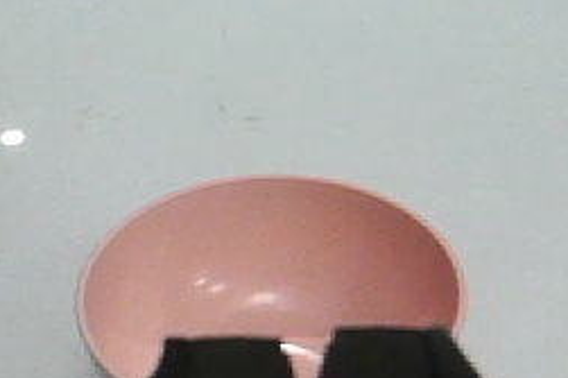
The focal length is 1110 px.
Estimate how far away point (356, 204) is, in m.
0.432
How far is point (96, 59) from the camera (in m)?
0.654
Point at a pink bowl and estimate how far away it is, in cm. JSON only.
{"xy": [290, 261], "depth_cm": 44.1}
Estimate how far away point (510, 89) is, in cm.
62.1
